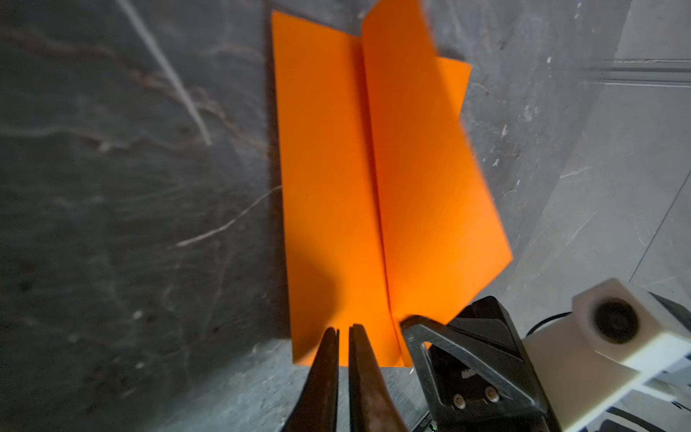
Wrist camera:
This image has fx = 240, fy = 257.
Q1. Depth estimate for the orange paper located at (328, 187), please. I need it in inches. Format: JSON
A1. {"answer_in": 3.1}

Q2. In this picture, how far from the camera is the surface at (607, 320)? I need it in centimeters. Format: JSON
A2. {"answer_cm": 12.8}

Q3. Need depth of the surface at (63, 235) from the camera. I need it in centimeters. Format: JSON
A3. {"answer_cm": 4.3}

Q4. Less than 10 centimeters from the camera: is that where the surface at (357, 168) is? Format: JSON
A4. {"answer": true}

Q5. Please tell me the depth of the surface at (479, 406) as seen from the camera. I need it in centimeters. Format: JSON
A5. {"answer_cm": 14.6}

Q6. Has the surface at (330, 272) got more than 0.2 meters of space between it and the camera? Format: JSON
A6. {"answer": false}

